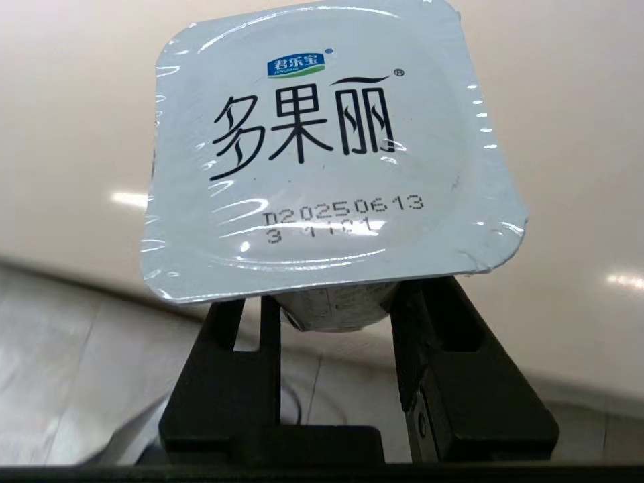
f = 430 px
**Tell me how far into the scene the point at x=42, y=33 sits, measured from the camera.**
Depth: 33.2 centimetres.

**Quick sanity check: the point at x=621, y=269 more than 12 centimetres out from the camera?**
Yes.

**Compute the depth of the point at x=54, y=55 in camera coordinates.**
It's about 32.3 centimetres away.

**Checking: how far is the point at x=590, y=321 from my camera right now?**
I'd estimate 22.1 centimetres.

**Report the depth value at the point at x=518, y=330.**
Maybe 22.3 centimetres.

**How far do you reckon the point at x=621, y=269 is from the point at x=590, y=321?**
Approximately 3.2 centimetres.

